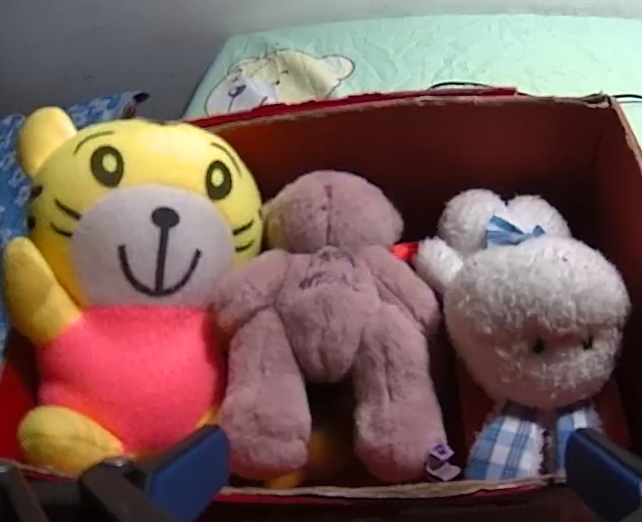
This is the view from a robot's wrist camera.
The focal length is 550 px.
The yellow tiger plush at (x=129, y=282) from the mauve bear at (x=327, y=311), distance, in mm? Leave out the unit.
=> 85
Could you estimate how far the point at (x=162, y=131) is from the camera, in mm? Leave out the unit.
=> 243
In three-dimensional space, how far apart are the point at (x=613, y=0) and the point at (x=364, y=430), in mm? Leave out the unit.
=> 570
